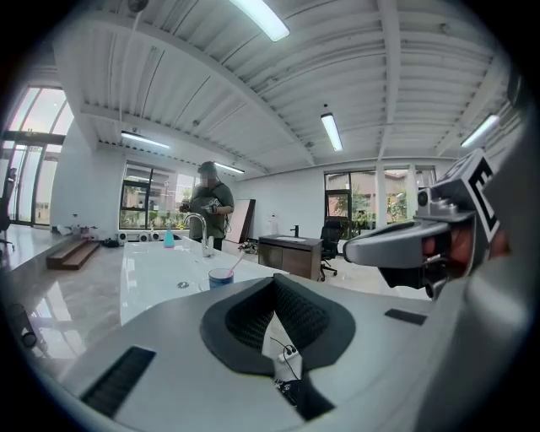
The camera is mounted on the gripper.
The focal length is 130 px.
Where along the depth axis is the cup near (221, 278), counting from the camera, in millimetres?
345 mm
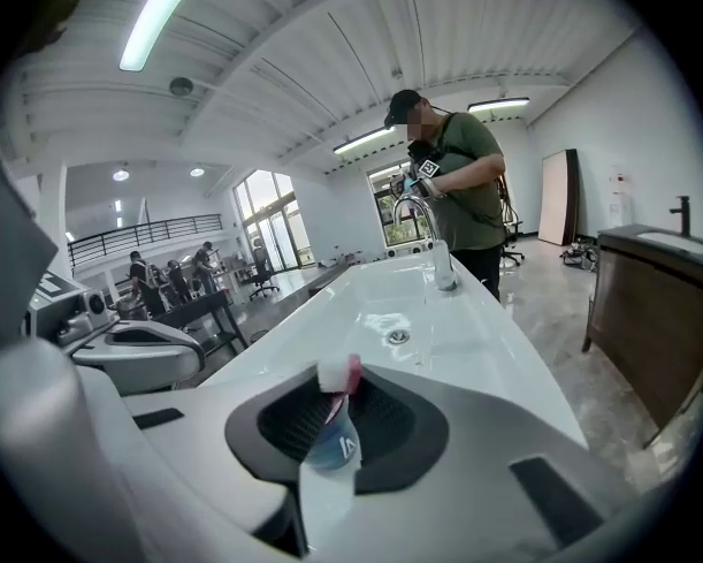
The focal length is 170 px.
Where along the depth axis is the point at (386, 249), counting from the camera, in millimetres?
4552 mm
